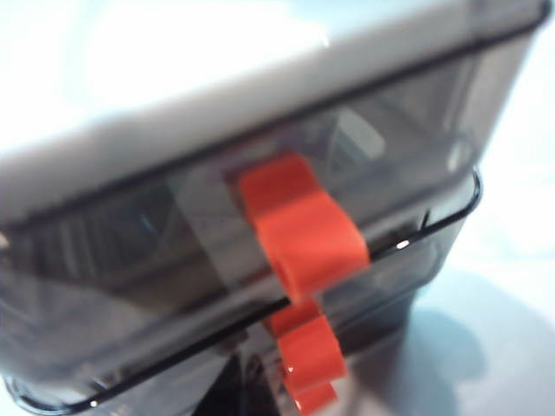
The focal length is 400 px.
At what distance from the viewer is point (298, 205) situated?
73 mm

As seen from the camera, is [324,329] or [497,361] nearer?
[324,329]

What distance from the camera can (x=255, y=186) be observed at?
75 millimetres

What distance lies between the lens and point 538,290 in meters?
0.197

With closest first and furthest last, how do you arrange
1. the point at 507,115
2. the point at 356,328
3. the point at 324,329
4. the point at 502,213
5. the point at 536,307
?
1. the point at 324,329
2. the point at 356,328
3. the point at 536,307
4. the point at 502,213
5. the point at 507,115

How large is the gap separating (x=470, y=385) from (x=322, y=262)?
14.7 cm

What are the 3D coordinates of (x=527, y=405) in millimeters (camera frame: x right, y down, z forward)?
(105, 83, 165)

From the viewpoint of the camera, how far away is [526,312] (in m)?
0.191

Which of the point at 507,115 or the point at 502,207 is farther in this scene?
the point at 507,115

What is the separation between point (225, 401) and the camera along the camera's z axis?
0.080 m

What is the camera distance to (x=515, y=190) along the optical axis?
0.780 feet

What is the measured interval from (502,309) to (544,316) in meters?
0.019

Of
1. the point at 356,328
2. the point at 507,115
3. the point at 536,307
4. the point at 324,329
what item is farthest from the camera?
the point at 507,115

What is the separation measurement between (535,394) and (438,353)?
0.135 feet

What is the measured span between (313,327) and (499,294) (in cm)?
13.0

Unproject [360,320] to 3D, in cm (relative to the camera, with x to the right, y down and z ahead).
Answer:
(3.3, 4.6, 16.0)

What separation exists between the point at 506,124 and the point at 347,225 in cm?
25.8

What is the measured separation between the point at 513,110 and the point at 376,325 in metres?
0.204

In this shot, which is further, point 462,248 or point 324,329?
point 462,248

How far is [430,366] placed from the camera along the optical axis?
0.179 meters

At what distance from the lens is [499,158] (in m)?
0.255

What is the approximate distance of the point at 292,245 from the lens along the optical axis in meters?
0.068

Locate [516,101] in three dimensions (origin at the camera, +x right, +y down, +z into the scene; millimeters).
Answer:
(175, -78, 289)
